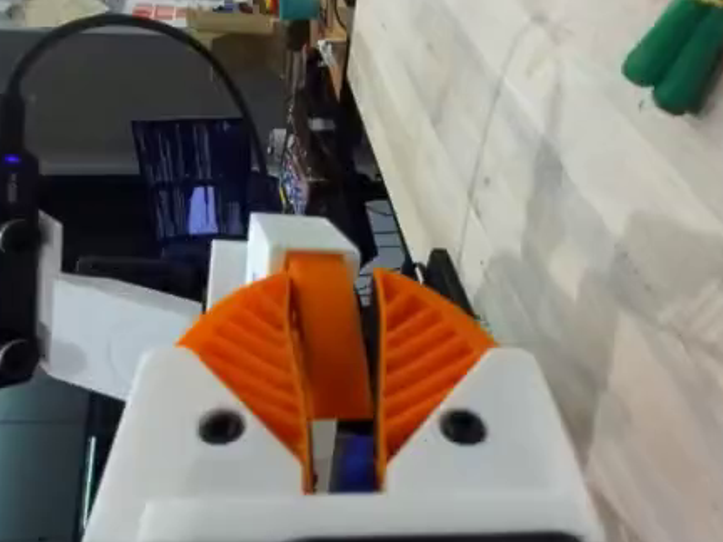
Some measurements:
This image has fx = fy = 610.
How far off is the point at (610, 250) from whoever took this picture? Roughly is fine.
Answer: About 29 cm.
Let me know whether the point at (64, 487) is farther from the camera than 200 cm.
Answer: yep
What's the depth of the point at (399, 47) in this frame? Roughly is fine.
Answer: I'd say 60 cm.
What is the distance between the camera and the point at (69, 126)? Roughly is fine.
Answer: The point at (69, 126) sits about 253 cm away.
